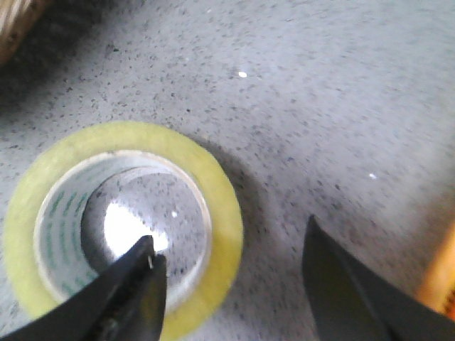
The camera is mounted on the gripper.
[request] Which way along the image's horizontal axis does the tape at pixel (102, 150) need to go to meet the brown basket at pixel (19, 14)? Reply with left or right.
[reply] Left.
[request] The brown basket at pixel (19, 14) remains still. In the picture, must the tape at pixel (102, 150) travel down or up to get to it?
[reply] Up.
